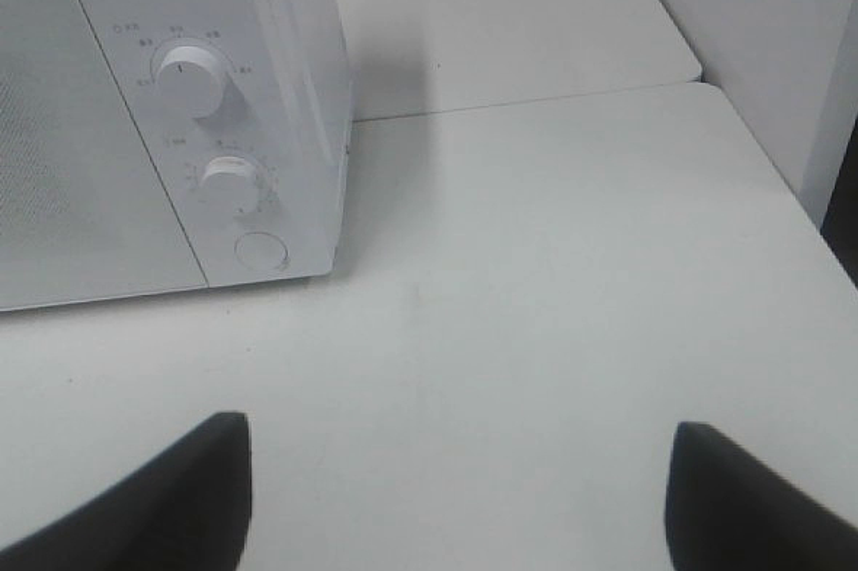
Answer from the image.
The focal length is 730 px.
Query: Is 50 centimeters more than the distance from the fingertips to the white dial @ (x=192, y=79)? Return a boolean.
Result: True
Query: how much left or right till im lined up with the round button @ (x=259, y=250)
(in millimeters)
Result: Left: 136 millimeters.
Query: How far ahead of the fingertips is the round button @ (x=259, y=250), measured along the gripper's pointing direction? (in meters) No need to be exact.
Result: 0.39 meters.
